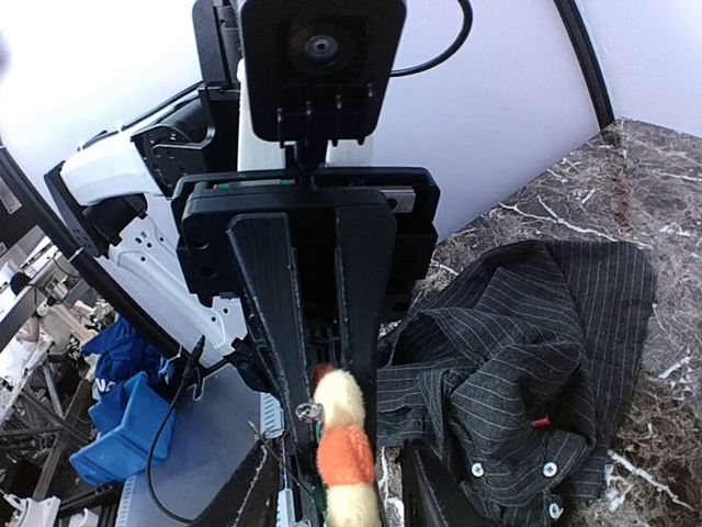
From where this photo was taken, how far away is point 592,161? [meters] 0.538
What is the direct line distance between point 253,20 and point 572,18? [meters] 0.770
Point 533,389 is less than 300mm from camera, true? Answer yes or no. Yes.
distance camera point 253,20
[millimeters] 65
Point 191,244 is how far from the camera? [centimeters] 12.4
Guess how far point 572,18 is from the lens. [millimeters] 517
